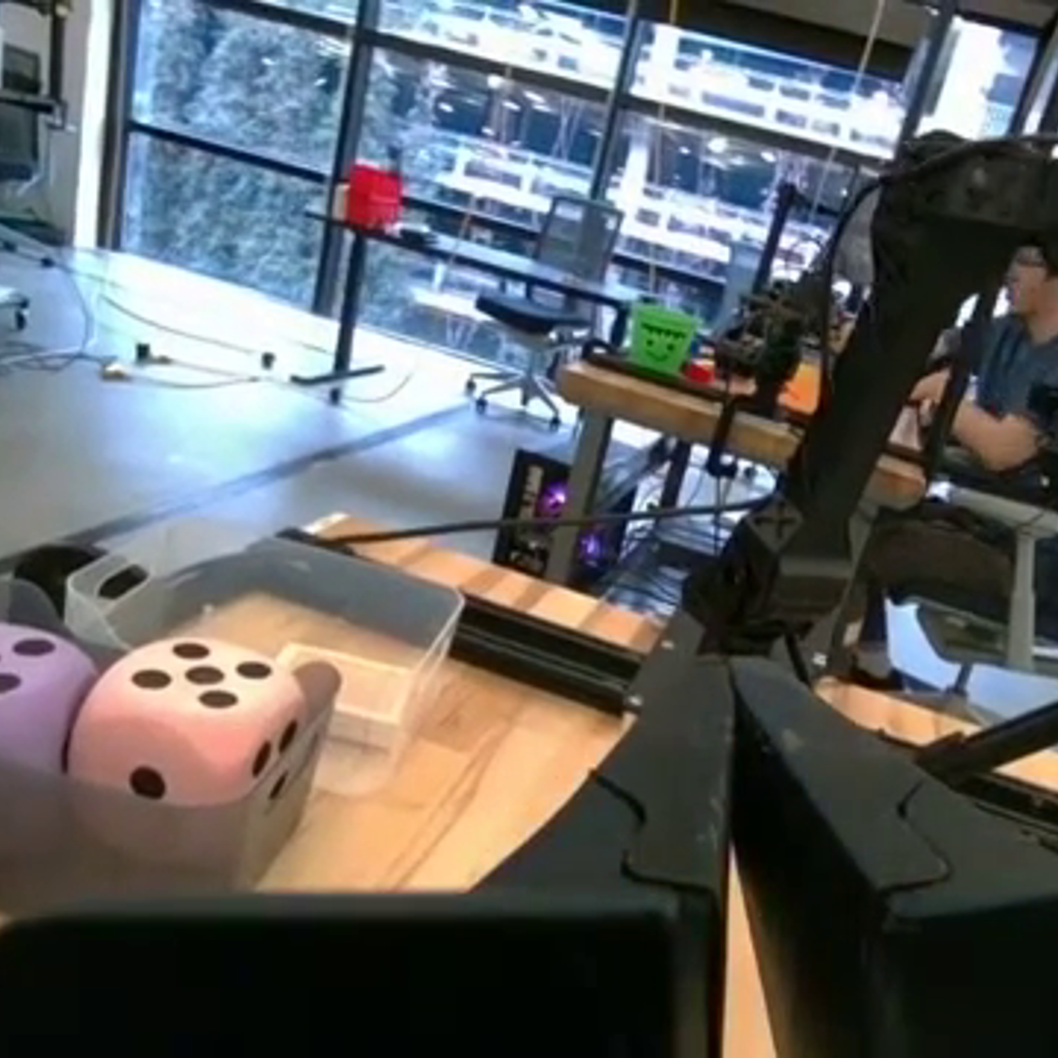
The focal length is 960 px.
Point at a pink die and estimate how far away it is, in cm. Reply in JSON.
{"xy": [195, 709], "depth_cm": 42.3}
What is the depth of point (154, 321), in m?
4.724
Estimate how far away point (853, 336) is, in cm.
57.0
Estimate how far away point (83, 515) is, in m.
2.704
